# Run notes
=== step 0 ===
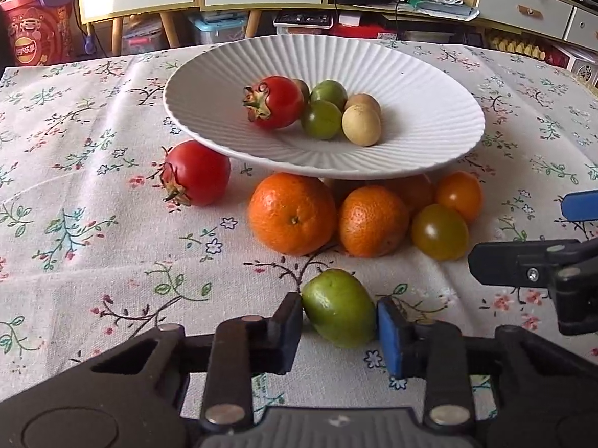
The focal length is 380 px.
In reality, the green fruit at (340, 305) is 1 inch wide.
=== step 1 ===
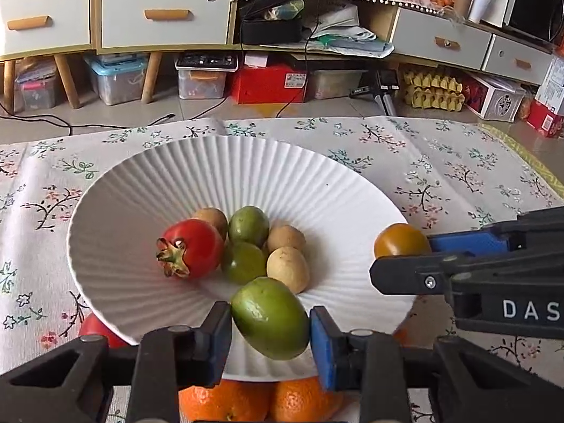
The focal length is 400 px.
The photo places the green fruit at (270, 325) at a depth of 6 inches.
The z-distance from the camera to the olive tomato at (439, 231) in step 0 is 7 inches.
